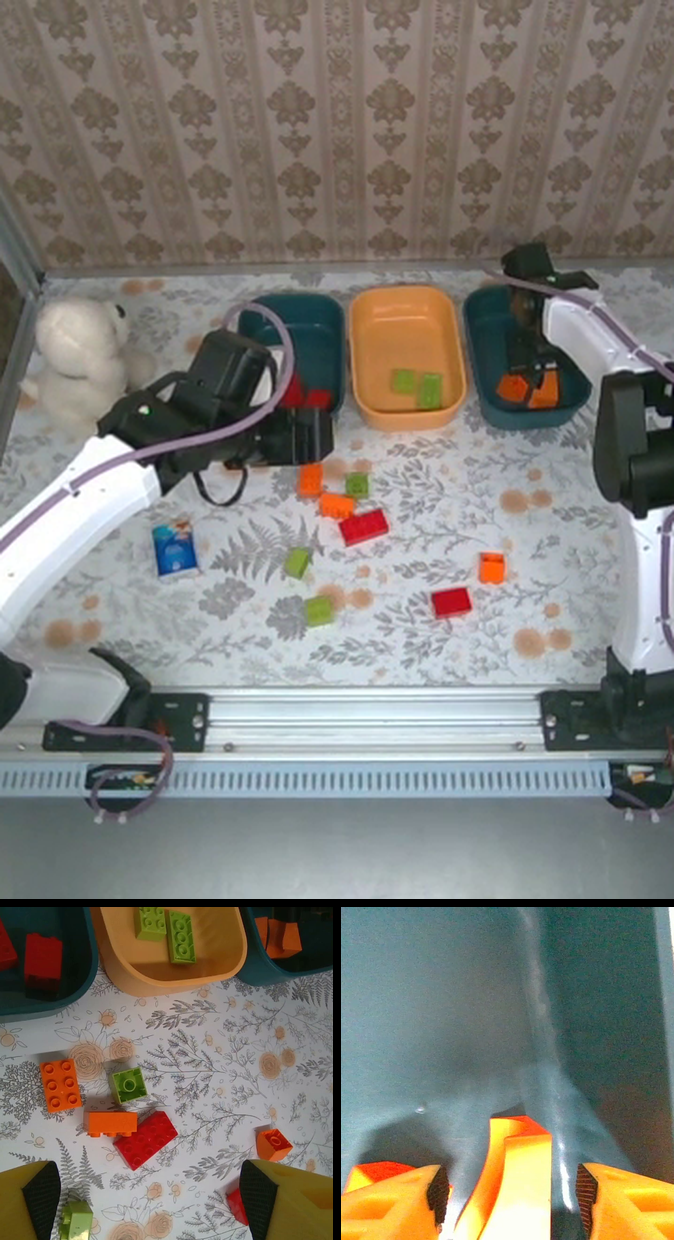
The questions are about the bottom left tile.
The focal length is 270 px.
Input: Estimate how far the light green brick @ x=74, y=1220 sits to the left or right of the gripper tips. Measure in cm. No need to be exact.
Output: 6 cm left
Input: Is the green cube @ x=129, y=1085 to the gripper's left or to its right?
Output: left
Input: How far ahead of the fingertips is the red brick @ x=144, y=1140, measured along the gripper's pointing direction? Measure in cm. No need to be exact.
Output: 15 cm
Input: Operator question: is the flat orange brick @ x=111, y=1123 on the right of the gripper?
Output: no
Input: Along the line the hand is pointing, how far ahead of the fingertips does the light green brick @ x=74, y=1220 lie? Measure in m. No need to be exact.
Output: 0.09 m
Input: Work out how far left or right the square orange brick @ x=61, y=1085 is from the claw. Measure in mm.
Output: 81 mm left
